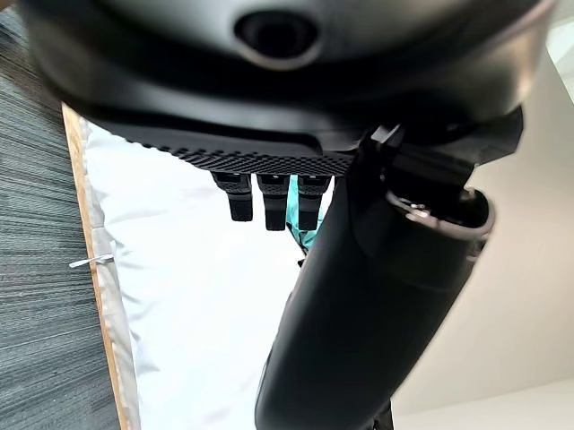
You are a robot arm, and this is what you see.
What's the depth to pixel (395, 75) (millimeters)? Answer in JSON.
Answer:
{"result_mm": 47}
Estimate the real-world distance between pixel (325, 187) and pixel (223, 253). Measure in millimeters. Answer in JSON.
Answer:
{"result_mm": 307}
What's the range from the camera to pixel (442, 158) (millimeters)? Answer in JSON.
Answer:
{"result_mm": 60}
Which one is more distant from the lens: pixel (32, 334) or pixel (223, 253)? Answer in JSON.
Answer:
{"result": "pixel (32, 334)"}
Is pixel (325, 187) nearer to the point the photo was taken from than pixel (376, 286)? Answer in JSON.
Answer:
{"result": false}
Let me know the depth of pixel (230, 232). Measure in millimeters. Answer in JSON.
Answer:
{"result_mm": 432}
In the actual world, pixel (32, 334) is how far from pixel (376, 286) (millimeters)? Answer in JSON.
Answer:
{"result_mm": 916}
